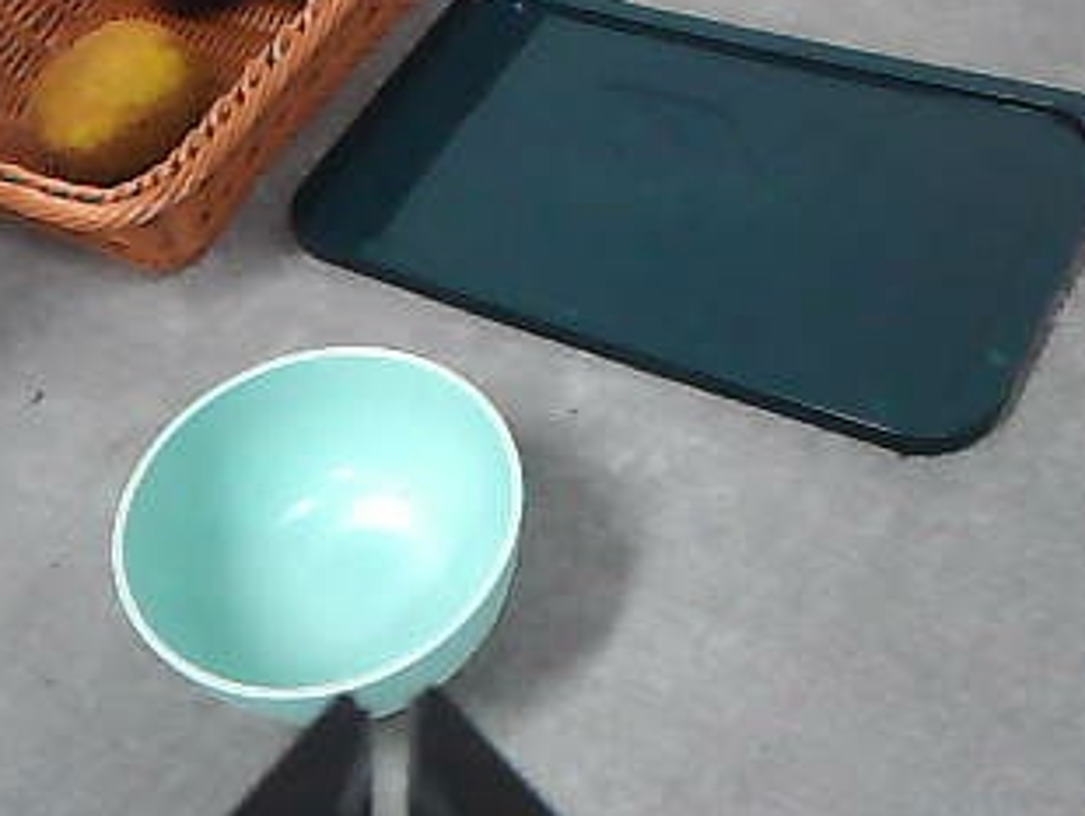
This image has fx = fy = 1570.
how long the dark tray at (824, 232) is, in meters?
about 0.271 meters
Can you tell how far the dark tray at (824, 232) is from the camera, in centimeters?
about 54.4 centimeters
